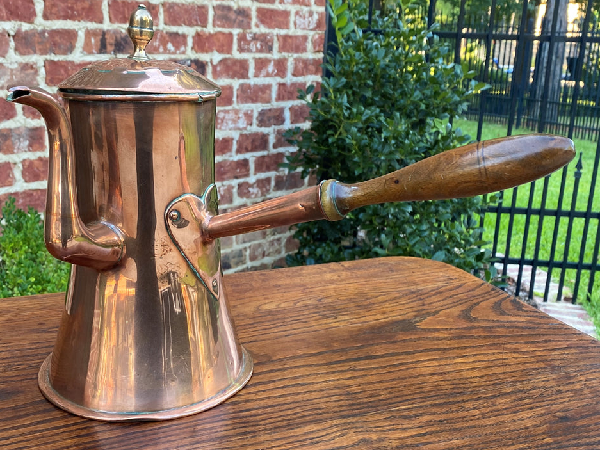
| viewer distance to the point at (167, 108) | 0.538 m. |
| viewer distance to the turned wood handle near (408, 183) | 0.507 m. |
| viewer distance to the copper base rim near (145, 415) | 0.555 m. |
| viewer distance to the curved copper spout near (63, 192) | 0.526 m. |
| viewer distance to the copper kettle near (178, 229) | 0.559 m. |
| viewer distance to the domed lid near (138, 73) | 0.534 m. |
